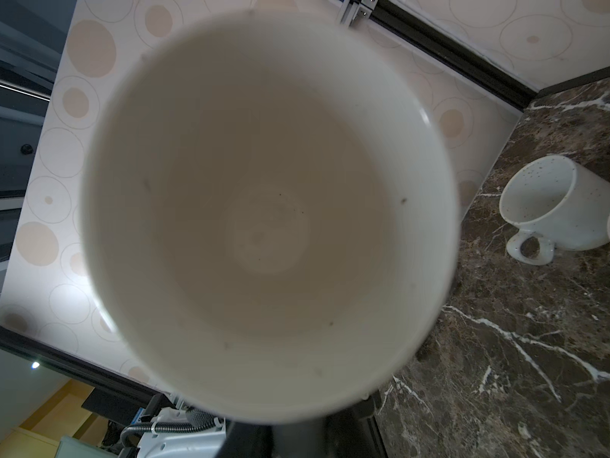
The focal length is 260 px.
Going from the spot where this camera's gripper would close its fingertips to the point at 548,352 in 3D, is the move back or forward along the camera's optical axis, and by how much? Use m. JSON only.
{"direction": "forward", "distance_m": 0.237}

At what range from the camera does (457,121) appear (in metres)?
0.601

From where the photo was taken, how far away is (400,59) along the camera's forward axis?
0.570 meters

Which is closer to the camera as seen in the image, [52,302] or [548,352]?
[548,352]

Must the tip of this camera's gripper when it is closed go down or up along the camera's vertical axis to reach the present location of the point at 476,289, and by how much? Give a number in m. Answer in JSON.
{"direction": "down", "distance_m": 0.051}

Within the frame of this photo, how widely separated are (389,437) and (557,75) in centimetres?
72.7

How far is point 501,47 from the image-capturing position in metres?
0.505

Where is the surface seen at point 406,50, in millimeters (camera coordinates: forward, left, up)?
(568, -223, 368)

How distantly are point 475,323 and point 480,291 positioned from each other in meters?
0.054

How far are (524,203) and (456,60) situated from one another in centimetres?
34.8

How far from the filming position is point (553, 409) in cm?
30.4

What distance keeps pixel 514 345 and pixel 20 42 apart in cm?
299.3

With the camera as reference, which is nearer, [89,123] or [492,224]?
[492,224]

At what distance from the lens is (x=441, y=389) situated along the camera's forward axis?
0.279 ft

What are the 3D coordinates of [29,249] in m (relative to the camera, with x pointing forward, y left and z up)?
(0.605, 0.676, -0.046)

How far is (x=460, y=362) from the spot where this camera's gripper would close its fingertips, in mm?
460

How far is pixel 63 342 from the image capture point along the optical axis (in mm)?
654

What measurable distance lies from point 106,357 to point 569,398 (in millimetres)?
917

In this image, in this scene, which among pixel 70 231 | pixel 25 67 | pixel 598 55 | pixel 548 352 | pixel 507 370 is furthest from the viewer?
pixel 25 67

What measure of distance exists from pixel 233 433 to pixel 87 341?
849 millimetres

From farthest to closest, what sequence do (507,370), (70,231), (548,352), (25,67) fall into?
(25,67) > (70,231) > (507,370) > (548,352)

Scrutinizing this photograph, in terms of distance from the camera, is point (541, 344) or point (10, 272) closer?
point (541, 344)

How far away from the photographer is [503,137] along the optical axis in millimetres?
612

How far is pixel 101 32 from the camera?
528mm

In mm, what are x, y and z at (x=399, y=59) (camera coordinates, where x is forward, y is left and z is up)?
(570, -208, 352)

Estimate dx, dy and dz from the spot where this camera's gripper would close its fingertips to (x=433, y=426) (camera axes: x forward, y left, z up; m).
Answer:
(0.338, -0.216, -0.256)

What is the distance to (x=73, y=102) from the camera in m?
0.550
